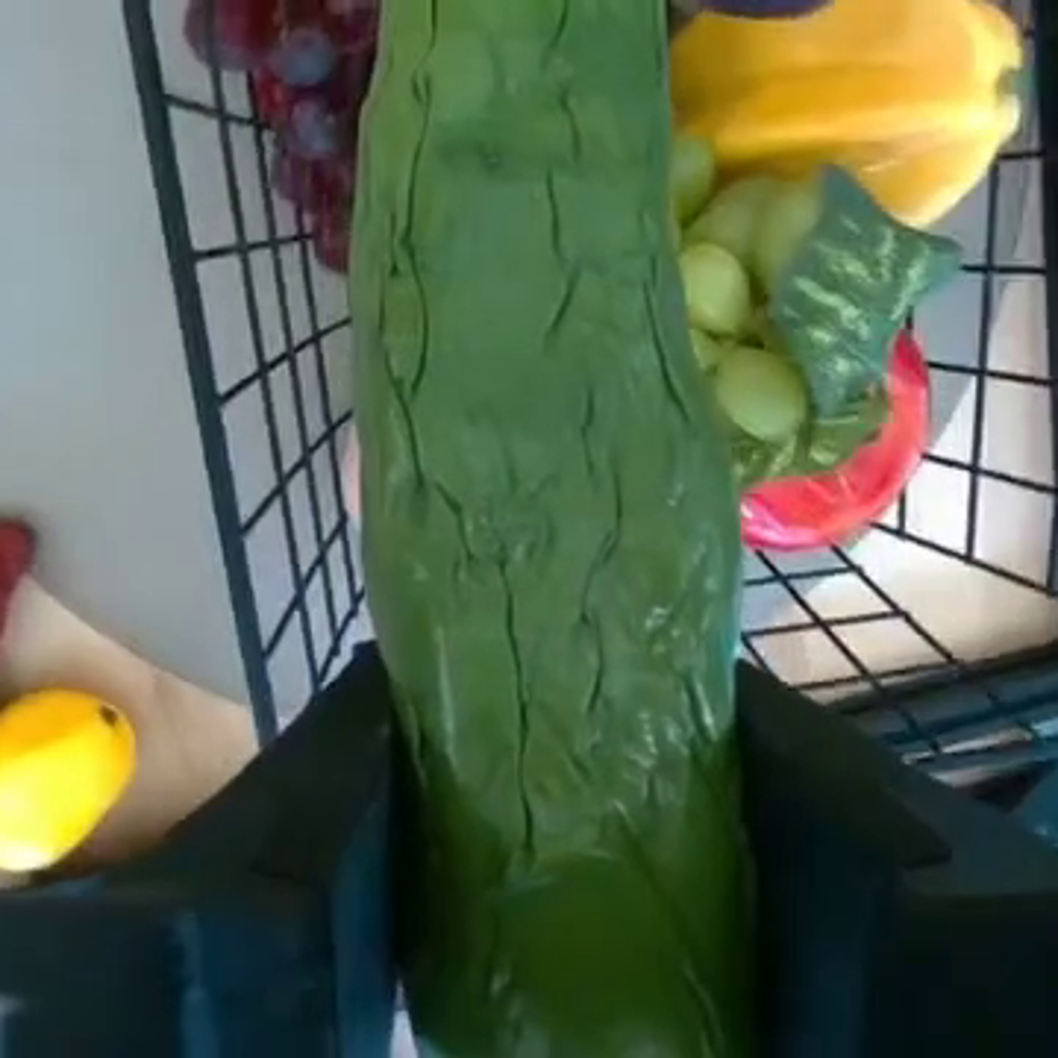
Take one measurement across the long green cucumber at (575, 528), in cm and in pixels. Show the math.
True size ≈ 3.4 cm
Opposite edges: (365, 538), (734, 521)
Size in pixels = √((734 - 365)² + (538 - 521)²) = 369 px
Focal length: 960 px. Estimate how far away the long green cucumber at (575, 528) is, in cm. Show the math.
Distance = focal length × true size / size in pixels = 960 × 3.4 / 369 = 8.8 cm
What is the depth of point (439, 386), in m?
0.090
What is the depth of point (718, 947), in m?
0.077
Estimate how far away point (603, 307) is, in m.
0.091
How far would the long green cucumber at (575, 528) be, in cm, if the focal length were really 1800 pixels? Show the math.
Distance = focal length × true size / size in pixels = 1800 × 3.4 / 369 = 16.6 cm
